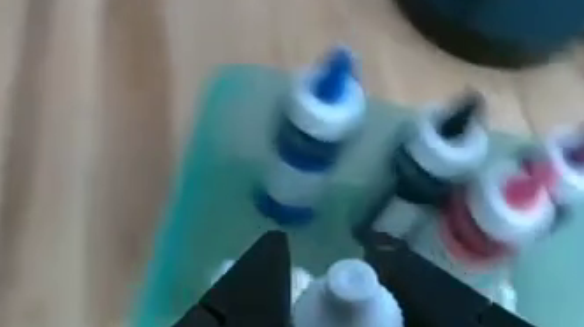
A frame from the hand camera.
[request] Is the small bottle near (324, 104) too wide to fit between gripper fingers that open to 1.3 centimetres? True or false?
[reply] true
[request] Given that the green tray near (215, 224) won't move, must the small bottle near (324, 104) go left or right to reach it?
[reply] left
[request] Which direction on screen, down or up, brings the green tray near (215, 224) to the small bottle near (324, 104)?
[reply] up
